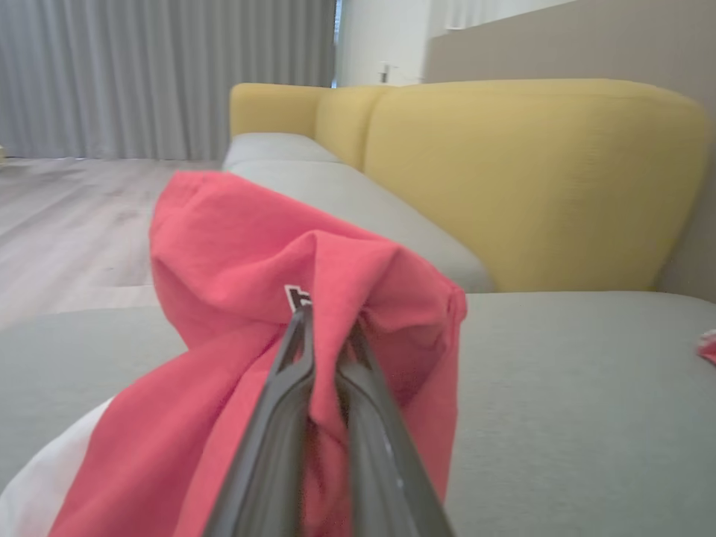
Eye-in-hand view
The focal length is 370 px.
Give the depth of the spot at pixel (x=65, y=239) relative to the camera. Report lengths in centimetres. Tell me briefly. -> The depth of the spot at pixel (x=65, y=239) is 146.6 centimetres.
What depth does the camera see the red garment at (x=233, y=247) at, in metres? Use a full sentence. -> From where the picture was taken, the red garment at (x=233, y=247) is about 0.126 metres away.
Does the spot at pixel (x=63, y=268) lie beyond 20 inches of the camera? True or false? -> true
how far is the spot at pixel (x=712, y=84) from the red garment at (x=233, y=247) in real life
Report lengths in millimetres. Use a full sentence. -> A straight line from the red garment at (x=233, y=247) to the spot at pixel (x=712, y=84) would be 976 millimetres long.
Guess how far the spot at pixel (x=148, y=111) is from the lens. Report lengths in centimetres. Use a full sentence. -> From the viewpoint of this photo, the spot at pixel (x=148, y=111) is 316.3 centimetres away.
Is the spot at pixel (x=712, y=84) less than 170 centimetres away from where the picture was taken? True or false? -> true
